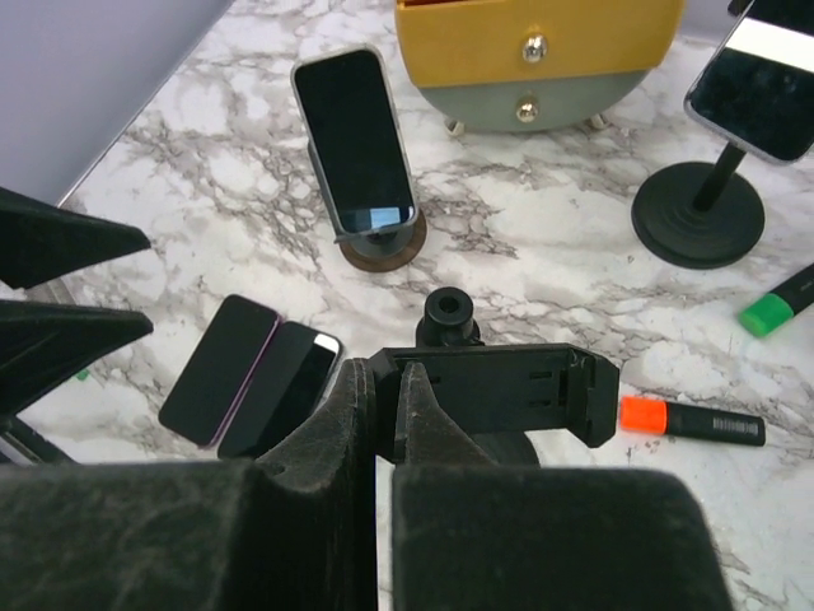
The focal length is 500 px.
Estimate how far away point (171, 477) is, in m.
0.033
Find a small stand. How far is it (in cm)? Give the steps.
Pixel: (700, 219)
Edge pixels: (640, 237), (756, 193)
Size in pixels = sqrt((756 - 640)^2 + (237 - 193)^2) = 124 px
True size: about 11.0 cm
Depth = focal length * true size / size in pixels = 500 * 11.0 / 124 = 44.4 cm
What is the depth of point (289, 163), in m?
0.586
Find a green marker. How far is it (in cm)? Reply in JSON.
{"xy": [779, 306], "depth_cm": 41.2}
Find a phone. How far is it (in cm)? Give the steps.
Pixel: (340, 89)
Edge pixels: (332, 55), (378, 232)
Size in pixels = sqrt((378 - 332)^2 + (232 - 55)^2) = 183 px
True size: about 14.8 cm
Depth = focal length * true size / size in pixels = 500 * 14.8 / 183 = 40.4 cm
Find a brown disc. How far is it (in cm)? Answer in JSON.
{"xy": [377, 266], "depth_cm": 50.5}
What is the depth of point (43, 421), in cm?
51.2
